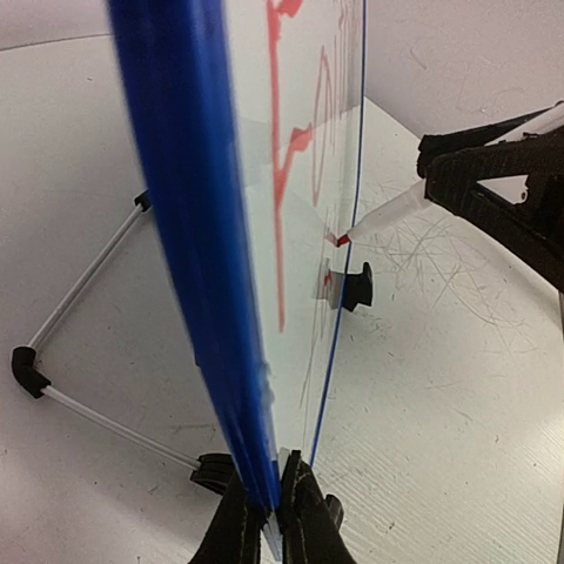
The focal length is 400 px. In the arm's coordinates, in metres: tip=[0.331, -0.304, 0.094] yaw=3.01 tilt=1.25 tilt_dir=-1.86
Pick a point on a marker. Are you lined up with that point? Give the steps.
Marker: pixel (561, 116)
Spot straight below the gripper: (189, 520)
Offset right in the image ≈ 0.067 m
Offset up in the image ≈ 0.091 m
Image right, in the arm's axes = (cos(yaw), sin(yaw)) = (cos(3.01), sin(3.01)) = (-0.991, 0.131)
Image up, in the arm's axes = (-sin(yaw), cos(yaw)) = (-0.131, -0.991)
Move = offset right * image right + offset up * image up = 0.067 * (-0.991, 0.131) + 0.091 * (-0.131, -0.991) = (-0.078, -0.081) m
New position = tip + move = (0.331, -0.304) + (-0.078, -0.081) = (0.253, -0.385) m
Distance to move = sqrt((-0.078)^2 + (-0.081)^2) = 0.112 m
Lined up (within 0.02 m)? 0.112 >= 0.02, so no
